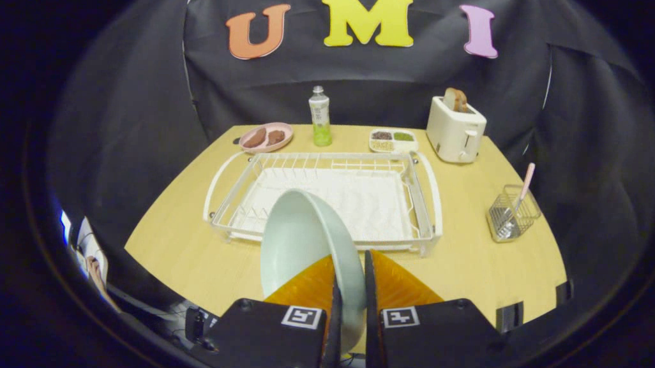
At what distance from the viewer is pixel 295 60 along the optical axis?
27.99 inches

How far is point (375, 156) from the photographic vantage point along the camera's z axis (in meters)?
0.555

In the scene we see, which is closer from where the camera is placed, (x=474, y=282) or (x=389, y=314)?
(x=389, y=314)

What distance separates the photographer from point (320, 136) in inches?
26.42

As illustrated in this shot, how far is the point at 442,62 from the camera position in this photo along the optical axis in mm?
603

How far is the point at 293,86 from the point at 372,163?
54.9cm

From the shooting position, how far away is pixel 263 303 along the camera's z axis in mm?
73

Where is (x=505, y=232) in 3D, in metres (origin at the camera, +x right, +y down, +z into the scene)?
(0.372, 0.131, 0.303)

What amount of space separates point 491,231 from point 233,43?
4.002 ft

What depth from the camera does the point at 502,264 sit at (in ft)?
0.908

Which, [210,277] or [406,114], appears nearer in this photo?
[210,277]

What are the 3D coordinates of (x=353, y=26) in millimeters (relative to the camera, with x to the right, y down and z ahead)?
(69, -712, 572)

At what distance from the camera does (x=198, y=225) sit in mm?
437

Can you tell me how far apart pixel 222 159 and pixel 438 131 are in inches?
29.64

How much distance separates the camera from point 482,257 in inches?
12.21

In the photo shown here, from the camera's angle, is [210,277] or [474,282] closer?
[474,282]

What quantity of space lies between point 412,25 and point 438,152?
62.0 centimetres

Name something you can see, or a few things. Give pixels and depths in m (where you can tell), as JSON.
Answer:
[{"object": "pink plate", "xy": [267, 137], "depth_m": 0.785}, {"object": "small clear wire basket", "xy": [512, 213]}, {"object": "pale mint-green round plate", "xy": [298, 243]}, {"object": "cream toaster", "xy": [456, 127], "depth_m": 0.471}, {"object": "small white divided tray", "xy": [393, 140], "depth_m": 0.671}, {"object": "light wooden table", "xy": [486, 269], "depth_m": 0.284}]
